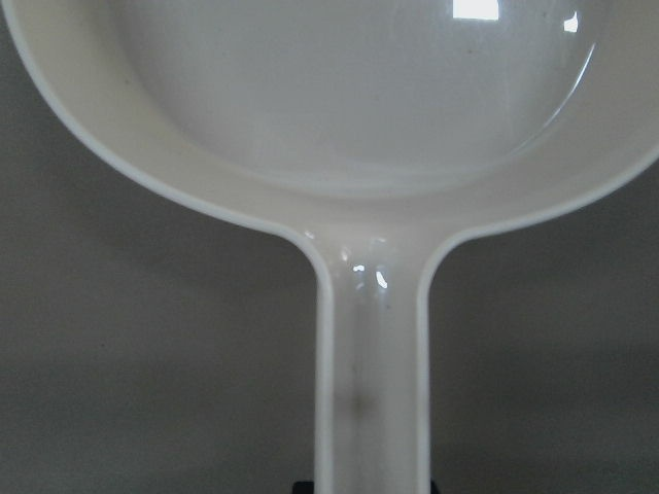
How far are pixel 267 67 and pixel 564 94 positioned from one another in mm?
120

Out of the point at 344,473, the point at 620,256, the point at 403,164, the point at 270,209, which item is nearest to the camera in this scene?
the point at 344,473

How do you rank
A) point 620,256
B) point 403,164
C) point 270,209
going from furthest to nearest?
point 620,256
point 403,164
point 270,209

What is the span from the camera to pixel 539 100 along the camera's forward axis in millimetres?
194

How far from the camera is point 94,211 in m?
0.196

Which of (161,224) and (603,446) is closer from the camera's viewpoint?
(161,224)

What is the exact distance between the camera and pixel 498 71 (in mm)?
191

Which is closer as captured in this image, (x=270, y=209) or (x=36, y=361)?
(x=270, y=209)

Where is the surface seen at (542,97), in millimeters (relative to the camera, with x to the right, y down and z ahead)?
(86, -62, 194)

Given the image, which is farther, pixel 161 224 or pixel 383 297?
pixel 161 224

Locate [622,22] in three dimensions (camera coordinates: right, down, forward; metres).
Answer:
(0.116, -0.090, 0.188)

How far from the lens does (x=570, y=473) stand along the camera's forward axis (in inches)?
9.45

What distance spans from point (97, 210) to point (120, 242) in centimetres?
1.6

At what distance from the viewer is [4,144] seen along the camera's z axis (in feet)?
0.620

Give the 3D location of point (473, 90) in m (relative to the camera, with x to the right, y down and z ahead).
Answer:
(0.057, -0.064, 0.191)

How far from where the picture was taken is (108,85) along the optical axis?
0.166 meters

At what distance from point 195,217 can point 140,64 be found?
62mm

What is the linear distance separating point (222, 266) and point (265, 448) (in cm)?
8.8

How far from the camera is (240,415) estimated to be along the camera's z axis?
218 mm

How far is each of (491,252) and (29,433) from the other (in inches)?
8.71

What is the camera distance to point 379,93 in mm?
188

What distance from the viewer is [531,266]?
21.6 centimetres

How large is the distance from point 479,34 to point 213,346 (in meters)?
0.169
